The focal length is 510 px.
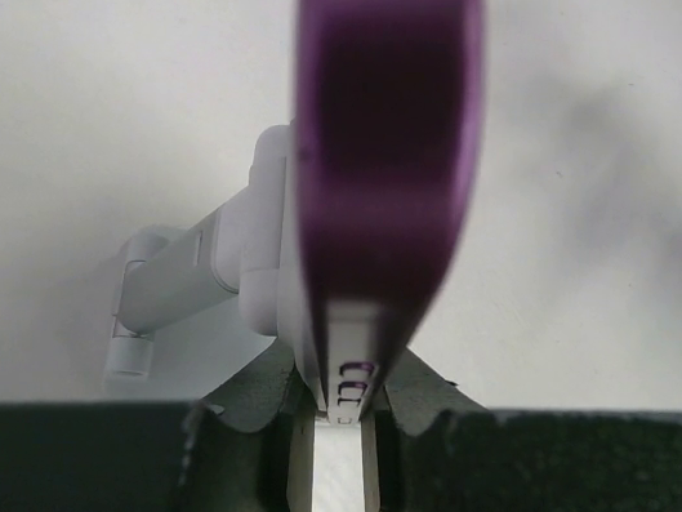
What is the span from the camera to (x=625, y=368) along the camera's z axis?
0.953ft

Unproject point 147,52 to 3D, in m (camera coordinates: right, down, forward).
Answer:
(-0.079, -0.083, 0.205)

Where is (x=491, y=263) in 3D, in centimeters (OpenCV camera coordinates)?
(7.9, 0.4, 26.4)

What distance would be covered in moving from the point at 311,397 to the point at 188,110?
143mm

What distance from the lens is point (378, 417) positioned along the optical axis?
0.07m

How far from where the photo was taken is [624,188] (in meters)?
0.35

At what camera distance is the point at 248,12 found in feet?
0.78

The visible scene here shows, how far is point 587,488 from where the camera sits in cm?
3.0

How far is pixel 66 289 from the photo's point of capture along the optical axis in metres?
0.16

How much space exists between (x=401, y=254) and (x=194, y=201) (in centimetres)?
16.1

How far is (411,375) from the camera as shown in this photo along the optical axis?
0.298ft

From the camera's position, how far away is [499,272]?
26.4cm

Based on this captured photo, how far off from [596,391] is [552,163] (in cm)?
14.0

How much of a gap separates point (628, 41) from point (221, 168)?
0.40 meters

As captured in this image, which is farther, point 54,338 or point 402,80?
point 54,338

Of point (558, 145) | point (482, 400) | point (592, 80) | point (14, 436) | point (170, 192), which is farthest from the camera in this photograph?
point (592, 80)

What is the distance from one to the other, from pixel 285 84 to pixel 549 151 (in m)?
0.18

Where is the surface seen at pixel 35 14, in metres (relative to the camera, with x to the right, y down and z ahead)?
(-0.114, -0.090, 0.187)

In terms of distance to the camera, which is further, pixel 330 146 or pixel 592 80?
pixel 592 80

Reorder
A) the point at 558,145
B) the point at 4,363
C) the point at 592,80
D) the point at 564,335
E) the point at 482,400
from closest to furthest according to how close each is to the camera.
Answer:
the point at 4,363 < the point at 482,400 < the point at 564,335 < the point at 558,145 < the point at 592,80

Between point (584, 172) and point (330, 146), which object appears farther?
point (584, 172)

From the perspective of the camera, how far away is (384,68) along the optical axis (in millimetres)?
42
